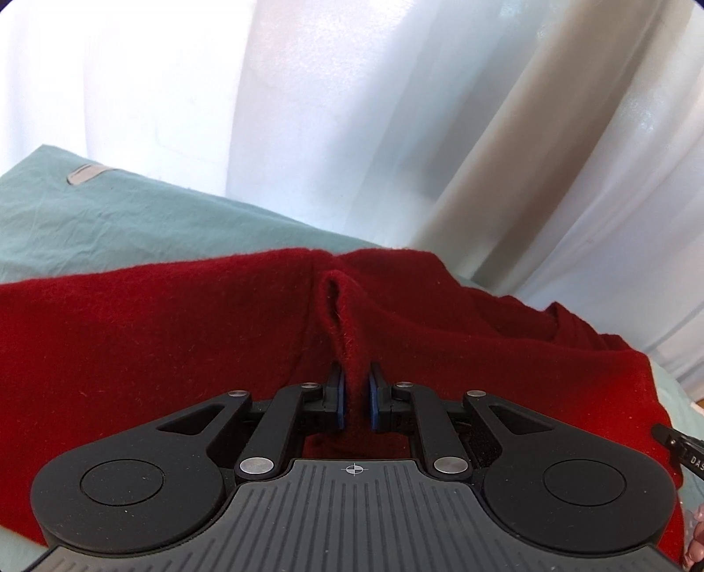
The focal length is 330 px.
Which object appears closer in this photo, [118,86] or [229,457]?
[229,457]

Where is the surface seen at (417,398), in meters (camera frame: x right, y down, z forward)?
(0.018, 0.032, 0.090)

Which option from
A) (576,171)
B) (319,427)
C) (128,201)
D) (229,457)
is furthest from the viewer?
(576,171)

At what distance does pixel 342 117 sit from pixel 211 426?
0.980 ft

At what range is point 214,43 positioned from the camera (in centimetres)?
23.0

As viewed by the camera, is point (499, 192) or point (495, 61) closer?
point (495, 61)

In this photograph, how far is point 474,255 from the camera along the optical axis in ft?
1.191

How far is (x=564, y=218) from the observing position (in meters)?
0.328

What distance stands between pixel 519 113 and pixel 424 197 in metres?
0.140

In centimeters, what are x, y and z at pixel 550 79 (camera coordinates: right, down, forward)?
(17.0, -18.4, 20.4)

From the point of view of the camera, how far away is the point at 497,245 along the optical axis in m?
0.355

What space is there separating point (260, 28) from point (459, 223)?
0.944ft

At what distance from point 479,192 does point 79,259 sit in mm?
346

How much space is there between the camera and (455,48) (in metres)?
0.223

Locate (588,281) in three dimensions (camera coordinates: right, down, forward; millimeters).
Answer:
(329, -11, 379)

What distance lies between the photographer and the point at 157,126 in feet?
0.976

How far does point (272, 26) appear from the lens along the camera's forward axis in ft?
0.723

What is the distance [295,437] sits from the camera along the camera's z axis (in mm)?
74

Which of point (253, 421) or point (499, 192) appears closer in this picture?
point (253, 421)

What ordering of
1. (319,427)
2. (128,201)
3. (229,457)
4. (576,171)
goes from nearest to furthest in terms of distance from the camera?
(229,457)
(319,427)
(128,201)
(576,171)

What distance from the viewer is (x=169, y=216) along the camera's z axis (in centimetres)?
20.3

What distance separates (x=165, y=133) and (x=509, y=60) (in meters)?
0.375

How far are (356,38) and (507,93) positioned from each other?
5.74 inches
